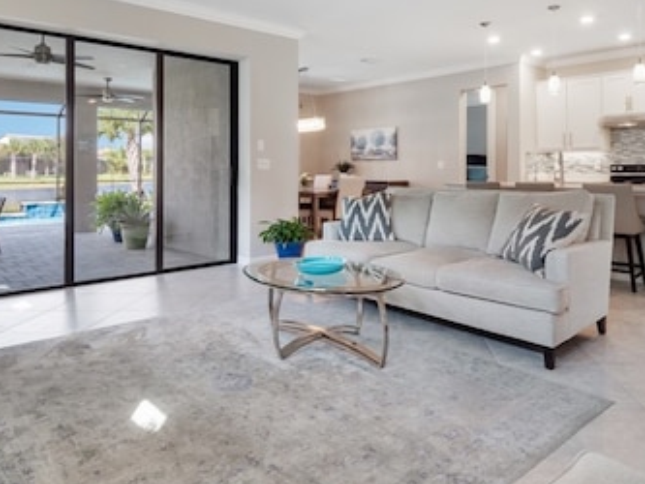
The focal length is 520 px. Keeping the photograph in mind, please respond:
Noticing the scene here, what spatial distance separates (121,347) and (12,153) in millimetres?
2530

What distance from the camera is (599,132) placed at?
6.53 m

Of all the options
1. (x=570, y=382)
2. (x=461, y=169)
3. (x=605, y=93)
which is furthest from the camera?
(x=461, y=169)

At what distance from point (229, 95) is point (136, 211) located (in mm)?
1606

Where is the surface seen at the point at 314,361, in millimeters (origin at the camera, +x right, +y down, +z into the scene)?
(-20, 628, 2980)

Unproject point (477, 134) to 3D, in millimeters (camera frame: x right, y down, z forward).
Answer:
(2515, -1750, 7920)

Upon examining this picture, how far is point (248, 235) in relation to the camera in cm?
587

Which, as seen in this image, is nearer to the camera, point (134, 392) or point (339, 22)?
point (134, 392)

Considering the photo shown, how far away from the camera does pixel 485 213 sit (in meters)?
3.80

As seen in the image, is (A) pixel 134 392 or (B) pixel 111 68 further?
(B) pixel 111 68

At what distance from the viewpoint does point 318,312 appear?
388 centimetres

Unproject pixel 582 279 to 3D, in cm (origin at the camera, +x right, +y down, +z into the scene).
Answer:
(152, 21, 291)

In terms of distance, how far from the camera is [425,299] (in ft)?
11.1

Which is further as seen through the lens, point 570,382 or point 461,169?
point 461,169

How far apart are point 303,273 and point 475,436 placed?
4.16 ft

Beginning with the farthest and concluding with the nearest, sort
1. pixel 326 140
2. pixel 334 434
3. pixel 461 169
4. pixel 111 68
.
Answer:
pixel 326 140 → pixel 461 169 → pixel 111 68 → pixel 334 434

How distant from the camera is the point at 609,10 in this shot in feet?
15.5

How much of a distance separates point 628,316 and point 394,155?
583 centimetres

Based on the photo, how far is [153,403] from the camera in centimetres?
254

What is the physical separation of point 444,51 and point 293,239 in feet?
12.5

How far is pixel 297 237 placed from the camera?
15.7 ft

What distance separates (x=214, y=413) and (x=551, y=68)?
6868 millimetres

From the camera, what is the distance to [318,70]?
8.35 m
